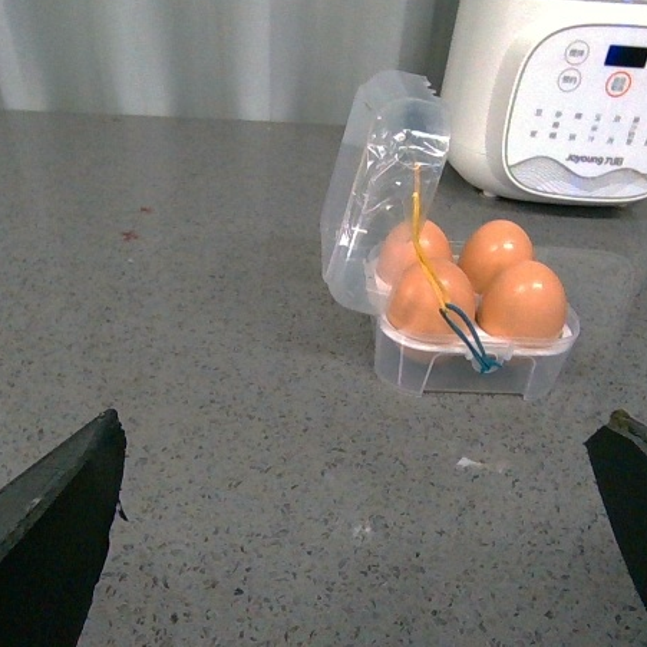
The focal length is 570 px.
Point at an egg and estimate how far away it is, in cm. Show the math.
Position in the image: (522, 306)
Edge pixels: (484, 294), (565, 304)
Size in the image = sqrt((565 - 484)^2 + (304 - 294)^2) = 82 px
Real size ≈ 3.7 cm
Depth = focal length * real size / size in the image = 570 * 3.7 / 82 = 25.7 cm
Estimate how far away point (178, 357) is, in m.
0.30
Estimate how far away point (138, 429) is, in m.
0.26
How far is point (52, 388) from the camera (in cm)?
27.9
